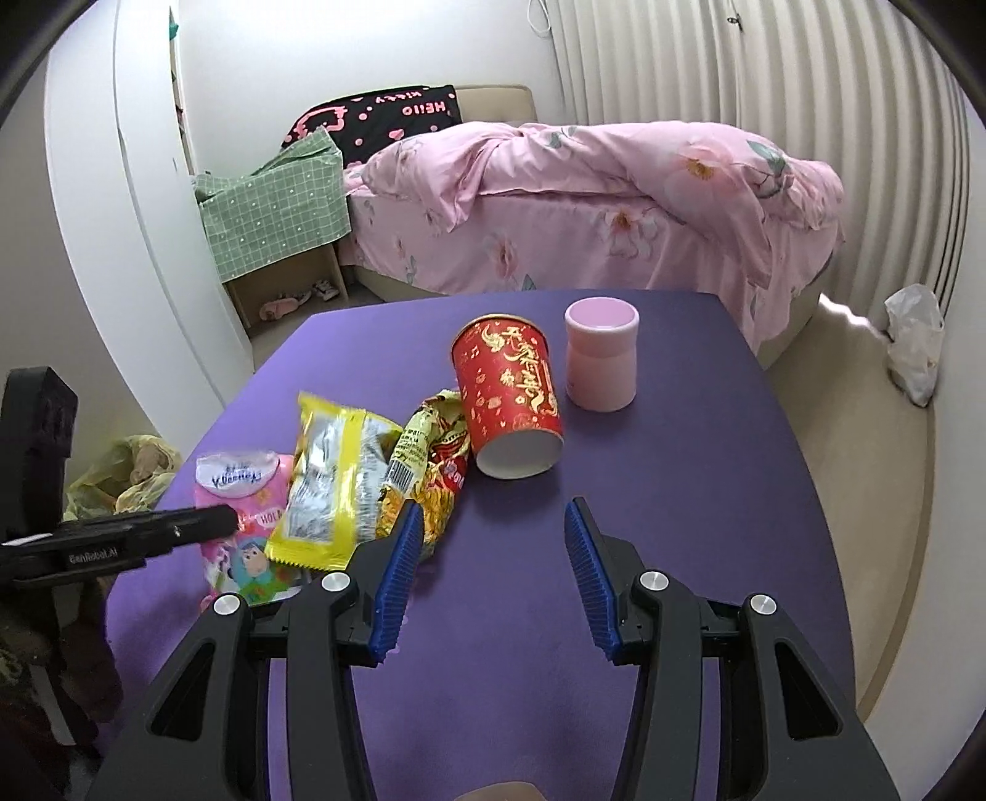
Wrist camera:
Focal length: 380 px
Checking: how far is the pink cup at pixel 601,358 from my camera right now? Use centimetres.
23.5 centimetres
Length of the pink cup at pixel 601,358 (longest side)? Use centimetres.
8.1 centimetres
